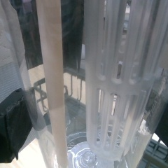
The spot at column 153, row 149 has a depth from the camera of 0.236 metres.
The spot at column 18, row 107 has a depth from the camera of 0.072 metres.
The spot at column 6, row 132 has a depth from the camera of 0.063 metres.
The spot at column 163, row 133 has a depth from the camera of 0.083 metres.
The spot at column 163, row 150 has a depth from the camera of 0.236 metres.
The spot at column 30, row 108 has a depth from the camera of 0.081 metres.
